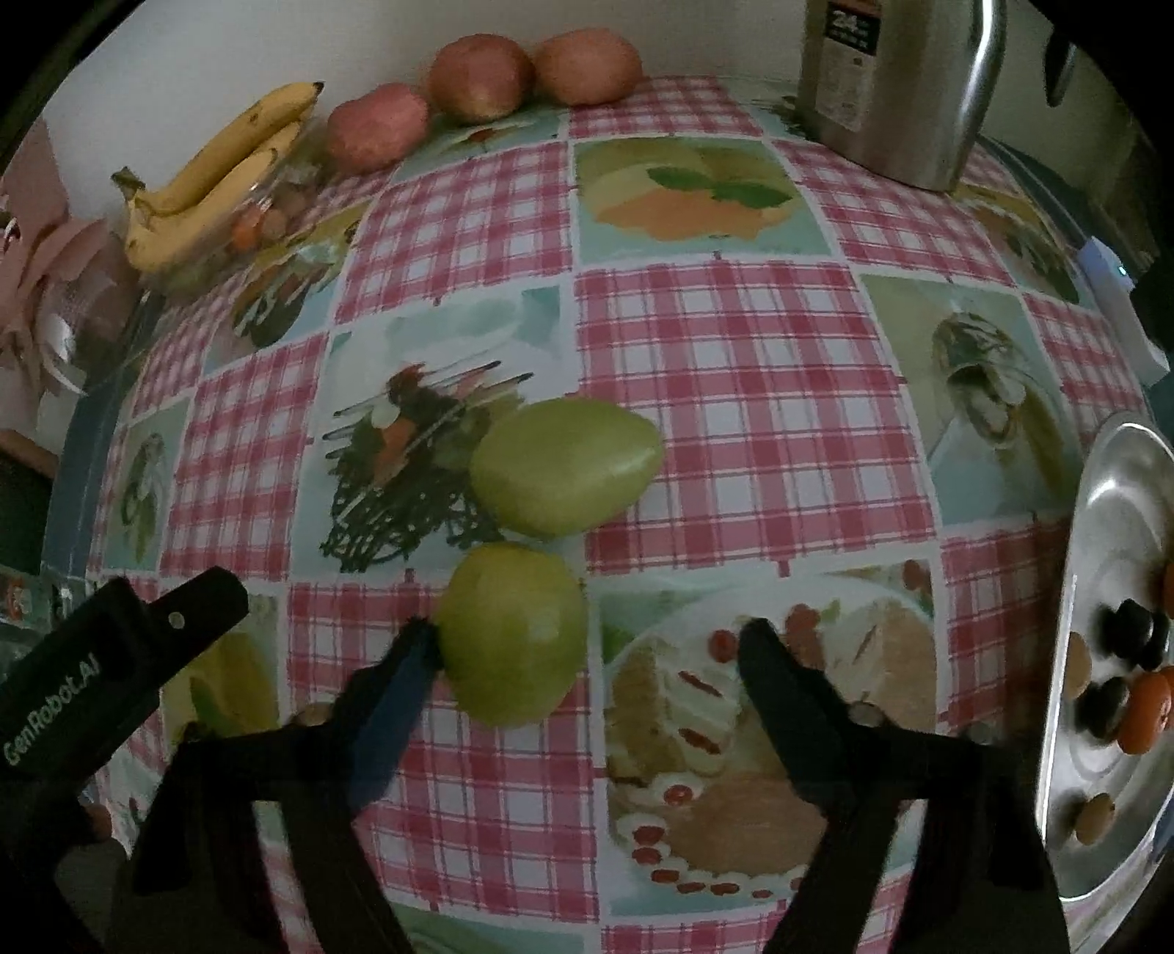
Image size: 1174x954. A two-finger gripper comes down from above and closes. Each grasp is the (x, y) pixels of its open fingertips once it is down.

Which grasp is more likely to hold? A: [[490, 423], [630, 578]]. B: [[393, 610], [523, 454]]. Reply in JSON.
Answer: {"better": "A", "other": "finger_hits_object"}

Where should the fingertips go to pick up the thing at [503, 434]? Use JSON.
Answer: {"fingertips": [[470, 533], [681, 420]]}

